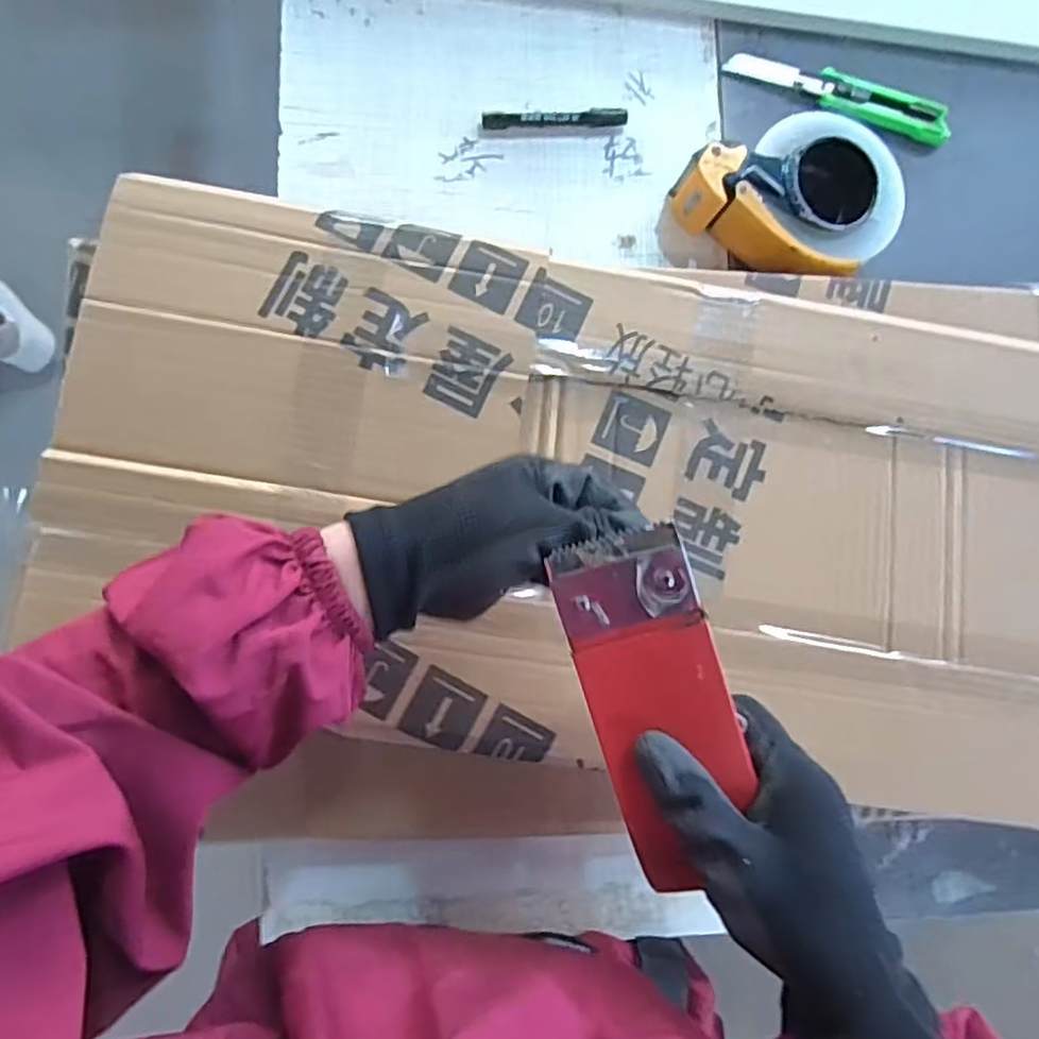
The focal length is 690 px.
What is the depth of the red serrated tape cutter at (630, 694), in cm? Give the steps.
Opposite edges: (591, 540), (701, 888)
Actual span across the line of sight ≈ 15.8 cm
Apparent span = √((701 − 591)² + (888 − 540)²) = 365 px
Distance = focal length × actual span / apparent span = 690 × 15.8 / 365 = 29.9 cm
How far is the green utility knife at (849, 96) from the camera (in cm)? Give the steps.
Opposite edges: (729, 57), (950, 130)
Actual span across the line of sight ≈ 21.3 cm
Apparent span = √((950 − 729)² + (130 − 57)²) = 233 px
Distance = focal length × actual span / apparent span = 690 × 21.3 / 233 = 63.1 cm
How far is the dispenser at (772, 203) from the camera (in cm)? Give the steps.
Opposite edges: (667, 198), (906, 198)
Actual span across the line of sight ≈ 20.5 cm
Apparent span = 906 − 667 = 239 px
Distance = focal length × actual span / apparent span = 690 × 20.5 / 239 = 59.2 cm
